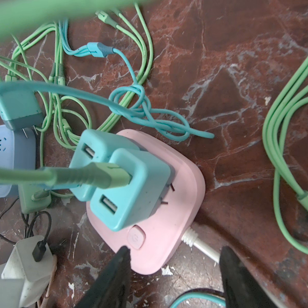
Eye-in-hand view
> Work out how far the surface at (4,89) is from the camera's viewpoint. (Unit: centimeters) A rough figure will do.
7 centimeters
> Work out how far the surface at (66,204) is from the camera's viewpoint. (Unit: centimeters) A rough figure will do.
24 centimeters
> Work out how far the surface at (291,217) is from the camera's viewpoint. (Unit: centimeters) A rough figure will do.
11 centimeters
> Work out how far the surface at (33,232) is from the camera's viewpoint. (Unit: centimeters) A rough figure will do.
28 centimeters
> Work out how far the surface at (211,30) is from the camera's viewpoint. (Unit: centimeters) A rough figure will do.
16 centimeters
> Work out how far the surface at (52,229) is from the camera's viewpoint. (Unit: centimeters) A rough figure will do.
25 centimeters
